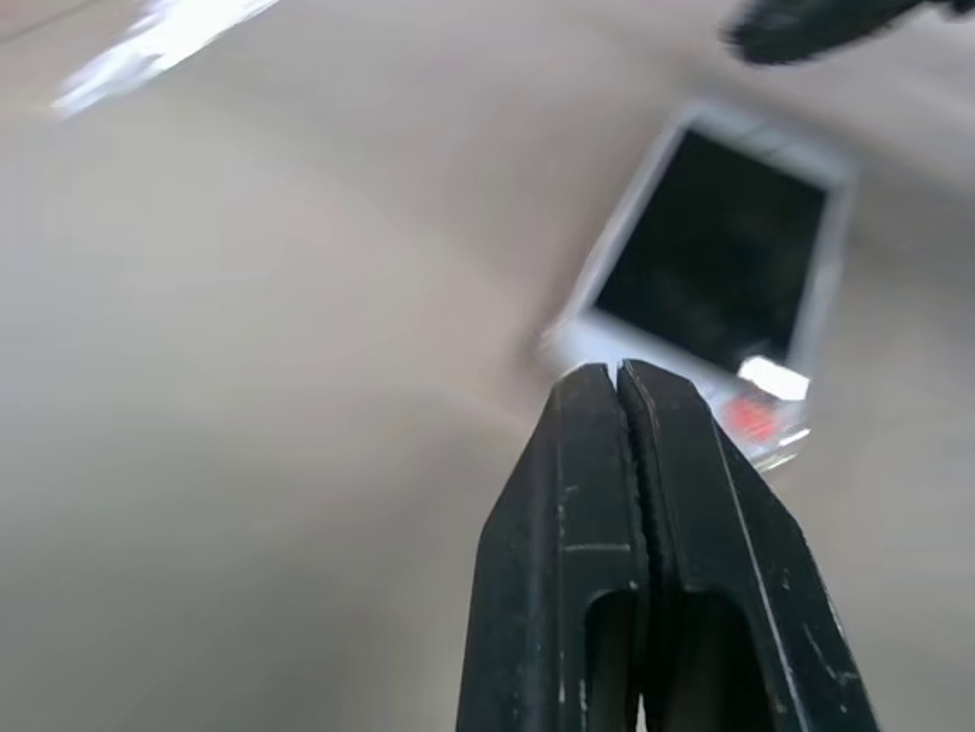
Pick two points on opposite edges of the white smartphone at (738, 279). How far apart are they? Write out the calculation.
Actual size ~ 6.6 cm
Endpoints: (612, 219), (825, 321)
Size in the image = sqrt((825 - 612)**2 + (321 - 219)**2) = 236 px
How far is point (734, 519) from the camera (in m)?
0.063
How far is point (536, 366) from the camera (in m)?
0.157
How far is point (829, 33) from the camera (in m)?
0.196
